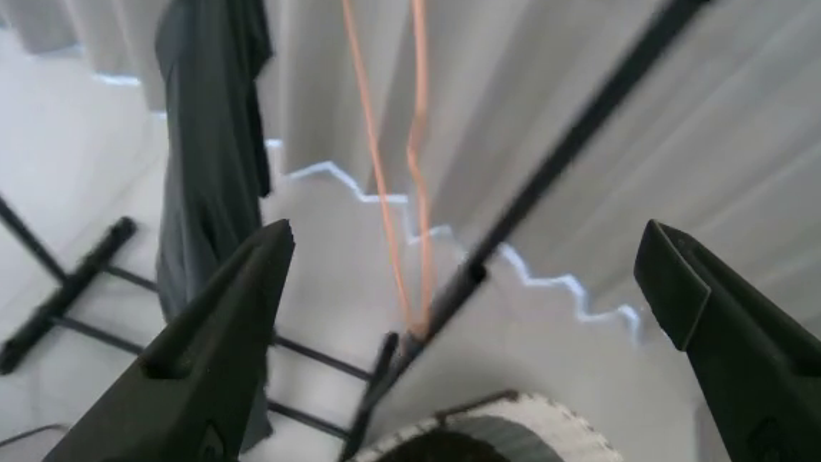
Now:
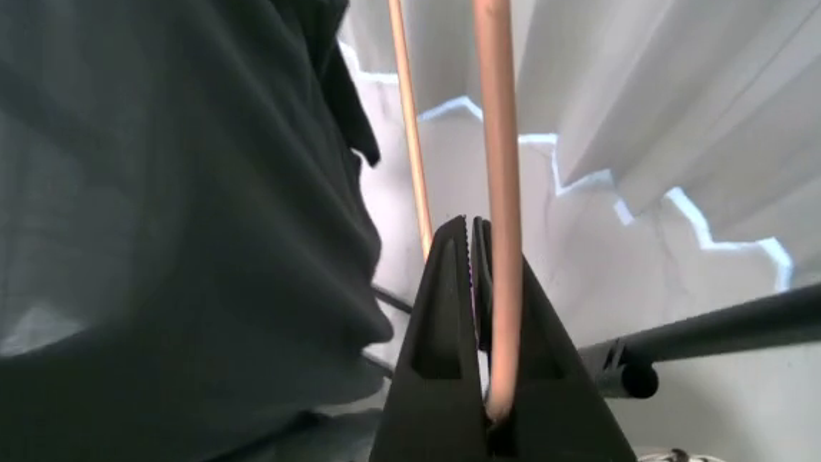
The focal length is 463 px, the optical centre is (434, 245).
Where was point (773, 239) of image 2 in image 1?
[570, 275]
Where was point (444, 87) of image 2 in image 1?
[313, 153]
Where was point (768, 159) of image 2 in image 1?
[557, 208]
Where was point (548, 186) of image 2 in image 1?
[402, 237]
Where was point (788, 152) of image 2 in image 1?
[568, 202]
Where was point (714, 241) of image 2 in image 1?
[531, 278]
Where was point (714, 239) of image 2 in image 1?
[530, 277]
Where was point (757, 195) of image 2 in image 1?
[554, 238]
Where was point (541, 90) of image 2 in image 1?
[394, 156]
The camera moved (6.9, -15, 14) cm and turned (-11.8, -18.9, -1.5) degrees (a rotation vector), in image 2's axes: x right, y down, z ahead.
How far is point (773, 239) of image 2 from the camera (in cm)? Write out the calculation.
Match in image 1: (570, 275)
Lens distortion: small
Without the rotation = (570, 275) rotated by (11.8, 18.9, 1.5) degrees = (764, 182)
Shift in y = 182 − 239 = -57 px
Pixels from centre = 182 − 245 = -63 px
Depth = (focal length × move down − pixels from centre × move ahead) ÷ shift = (463 × (-15) − (-63) × 14) ÷ (-57) = (-6945 − (-882)) ÷ (-57) = -6063 ÷ (-57) = 106.4 cm
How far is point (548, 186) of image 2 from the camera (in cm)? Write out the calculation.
Match in image 1: (402, 237)
Lens distortion: small
Without the rotation = (402, 237) rotated by (11.8, 18.9, 1.5) degrees = (561, 138)
Shift in y = 138 − 186 = -48 px
Pixels from centre = 138 − 245 = -107 px
Depth = (focal length × move down − pixels from centre × move ahead) ÷ shift = (463 × (-15) − (-107) × 14) ÷ (-48) = (-6945 − (-1498)) ÷ (-48) = -5447 ÷ (-48) = 113.5 cm
